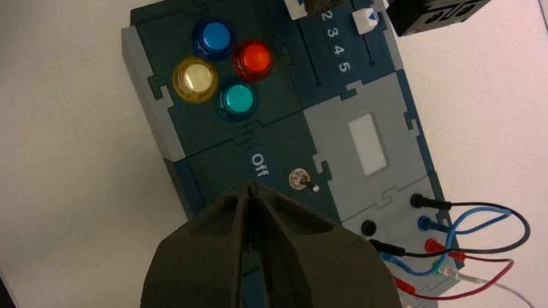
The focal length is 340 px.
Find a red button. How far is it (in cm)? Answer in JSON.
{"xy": [252, 53], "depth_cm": 25.1}
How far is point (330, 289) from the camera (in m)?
0.069
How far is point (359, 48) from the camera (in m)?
0.288
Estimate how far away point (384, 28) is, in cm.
29.6
